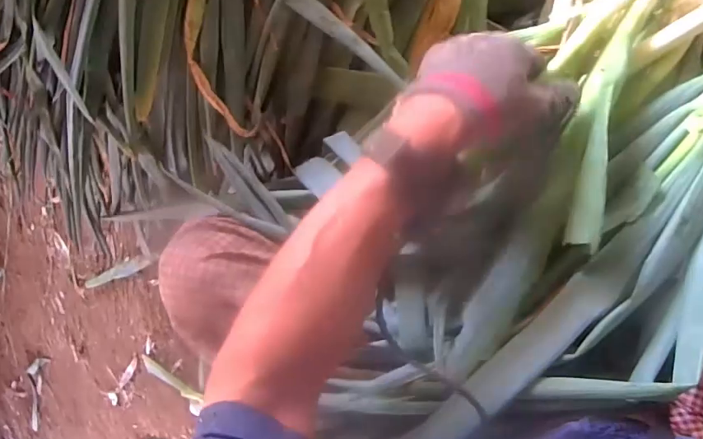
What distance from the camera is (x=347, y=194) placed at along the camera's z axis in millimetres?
312

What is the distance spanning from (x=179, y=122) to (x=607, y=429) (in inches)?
19.47

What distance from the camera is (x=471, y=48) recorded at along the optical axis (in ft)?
1.100

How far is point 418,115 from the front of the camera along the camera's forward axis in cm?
30.9

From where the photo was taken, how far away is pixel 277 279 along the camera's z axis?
301 mm

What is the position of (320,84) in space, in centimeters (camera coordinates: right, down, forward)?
(-3.6, -13.6, 51.6)

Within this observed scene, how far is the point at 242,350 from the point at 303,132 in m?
0.310

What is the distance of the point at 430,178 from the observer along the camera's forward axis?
0.316 meters

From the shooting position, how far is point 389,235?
0.322 m

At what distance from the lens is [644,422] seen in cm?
35.1

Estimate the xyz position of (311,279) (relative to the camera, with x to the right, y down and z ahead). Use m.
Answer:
(-0.024, 0.034, 0.291)

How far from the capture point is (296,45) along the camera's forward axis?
1.659 ft

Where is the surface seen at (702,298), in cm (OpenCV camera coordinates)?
(28.1, 7.9, 34.4)

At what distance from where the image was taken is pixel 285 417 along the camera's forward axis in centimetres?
28.9
